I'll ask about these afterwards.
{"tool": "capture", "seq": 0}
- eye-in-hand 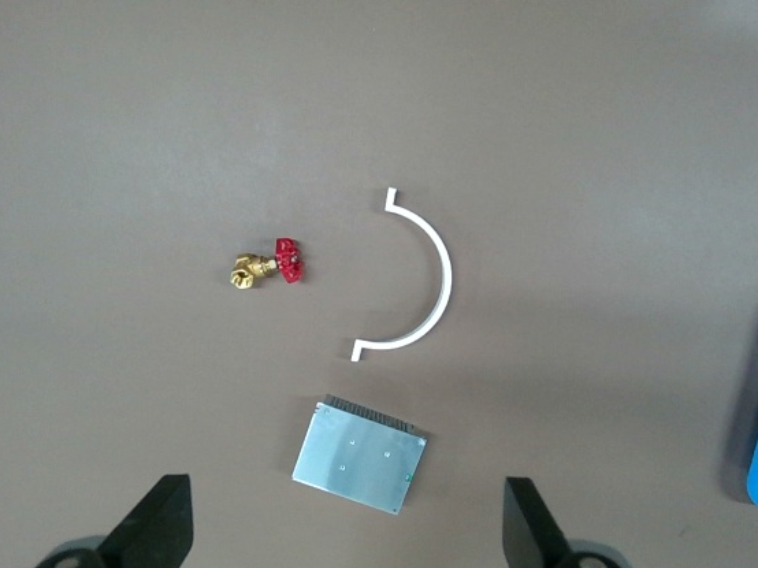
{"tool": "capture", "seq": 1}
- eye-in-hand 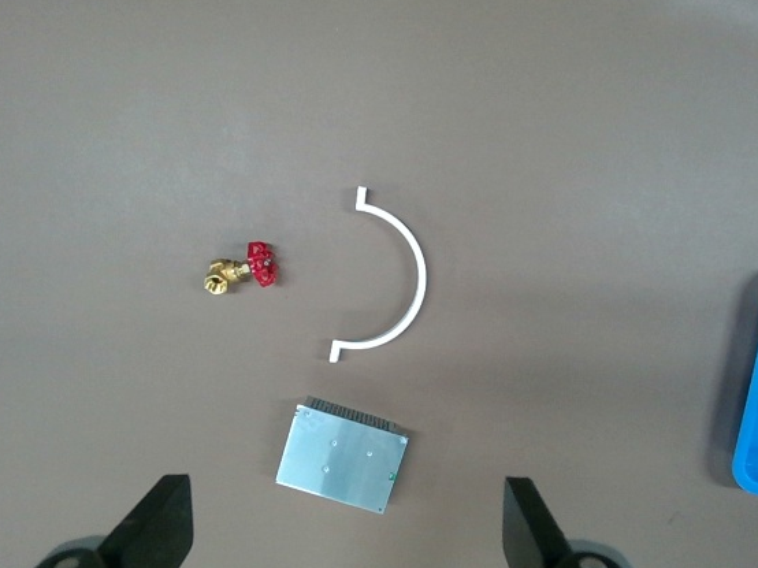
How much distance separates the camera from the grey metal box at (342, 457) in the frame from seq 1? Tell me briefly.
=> Looks like 0.601 m.
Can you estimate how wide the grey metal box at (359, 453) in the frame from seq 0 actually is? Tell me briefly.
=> About 0.132 m across.
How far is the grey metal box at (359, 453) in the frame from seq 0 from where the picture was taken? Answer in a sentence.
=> I'd estimate 0.602 m.
